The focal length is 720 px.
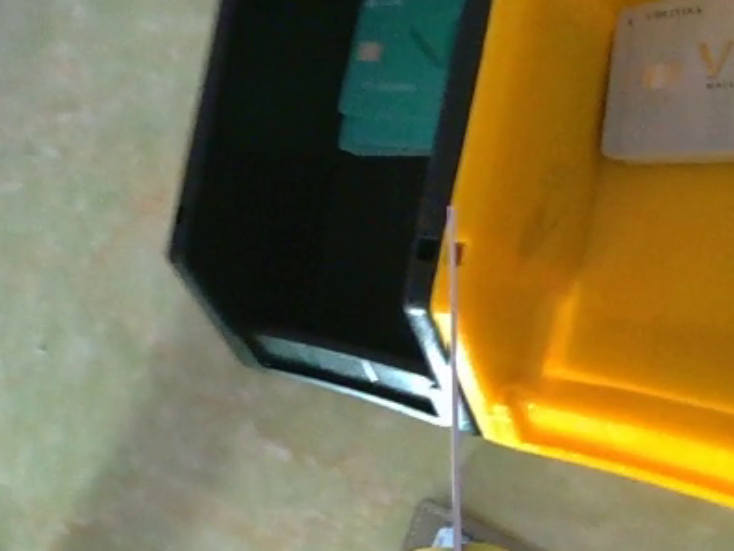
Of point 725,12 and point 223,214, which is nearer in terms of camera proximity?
point 725,12

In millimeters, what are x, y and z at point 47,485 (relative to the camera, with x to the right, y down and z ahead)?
(-189, 125, 445)

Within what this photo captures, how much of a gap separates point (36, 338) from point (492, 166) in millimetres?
371

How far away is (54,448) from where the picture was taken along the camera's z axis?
445 mm

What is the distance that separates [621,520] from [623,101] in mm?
145

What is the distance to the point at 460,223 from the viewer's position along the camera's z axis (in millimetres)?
201

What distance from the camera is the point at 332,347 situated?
268mm

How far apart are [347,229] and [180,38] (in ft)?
0.587

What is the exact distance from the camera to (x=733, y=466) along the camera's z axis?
18.1 cm

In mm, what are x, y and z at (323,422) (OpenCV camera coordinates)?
(-19, 65, 324)

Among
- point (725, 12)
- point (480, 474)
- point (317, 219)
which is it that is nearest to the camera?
point (725, 12)

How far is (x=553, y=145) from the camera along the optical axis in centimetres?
22.3

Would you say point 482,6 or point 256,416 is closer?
point 482,6

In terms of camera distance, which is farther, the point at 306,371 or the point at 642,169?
the point at 306,371

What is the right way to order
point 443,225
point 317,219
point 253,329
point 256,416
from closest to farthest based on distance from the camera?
point 443,225, point 253,329, point 317,219, point 256,416

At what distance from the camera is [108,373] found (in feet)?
1.389

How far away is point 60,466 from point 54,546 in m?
0.046

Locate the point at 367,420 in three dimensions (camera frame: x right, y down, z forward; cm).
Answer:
(0.1, 6.2, 30.9)

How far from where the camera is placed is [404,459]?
0.295m

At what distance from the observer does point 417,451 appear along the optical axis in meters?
0.292

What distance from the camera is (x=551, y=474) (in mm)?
256

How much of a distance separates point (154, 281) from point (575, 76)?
265 millimetres

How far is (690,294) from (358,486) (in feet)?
0.524
